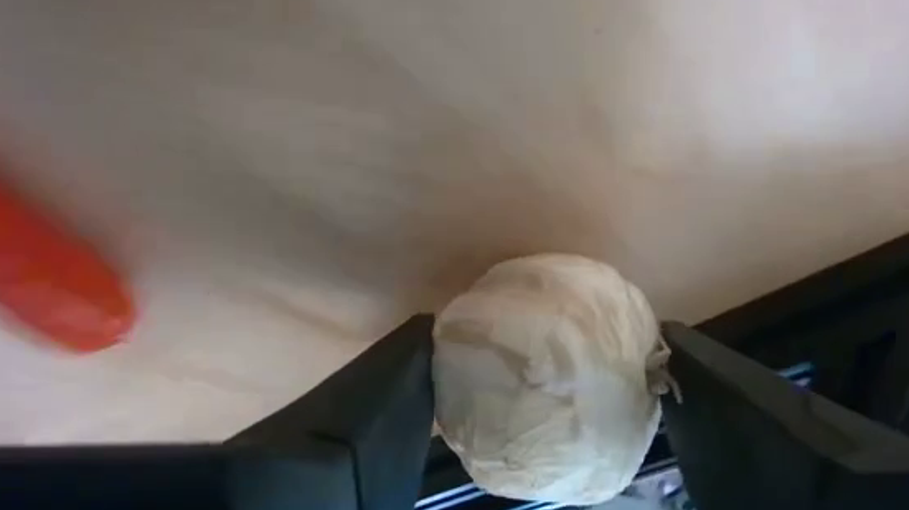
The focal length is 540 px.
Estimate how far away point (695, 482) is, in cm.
8.8
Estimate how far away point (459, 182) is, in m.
0.091
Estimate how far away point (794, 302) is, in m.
0.137
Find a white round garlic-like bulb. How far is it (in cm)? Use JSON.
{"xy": [545, 334], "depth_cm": 9.0}
